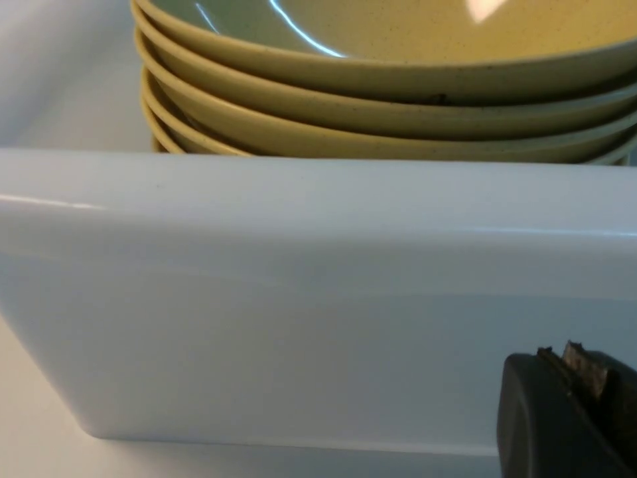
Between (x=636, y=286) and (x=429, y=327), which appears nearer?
(x=636, y=286)

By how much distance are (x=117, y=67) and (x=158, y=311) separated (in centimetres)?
15.3

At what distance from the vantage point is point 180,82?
211mm

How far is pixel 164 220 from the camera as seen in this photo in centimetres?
13.7

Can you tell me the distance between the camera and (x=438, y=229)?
0.132 meters

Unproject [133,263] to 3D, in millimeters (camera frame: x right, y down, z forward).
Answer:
(-43, 6, 142)

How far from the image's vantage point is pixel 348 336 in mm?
194

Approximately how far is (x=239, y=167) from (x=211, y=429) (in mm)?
147

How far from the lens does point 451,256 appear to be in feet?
0.436

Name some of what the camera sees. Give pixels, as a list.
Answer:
- white bin (326, 299)

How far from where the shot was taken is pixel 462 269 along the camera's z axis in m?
0.135

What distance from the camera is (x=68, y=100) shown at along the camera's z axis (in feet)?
0.847

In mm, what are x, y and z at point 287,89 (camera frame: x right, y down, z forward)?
(-9, -46, 186)

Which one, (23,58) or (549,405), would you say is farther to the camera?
(23,58)

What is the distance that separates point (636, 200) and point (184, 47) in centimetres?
14.8

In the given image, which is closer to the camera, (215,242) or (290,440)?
(215,242)

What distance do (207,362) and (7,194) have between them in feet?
0.313

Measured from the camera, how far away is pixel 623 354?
0.608 ft
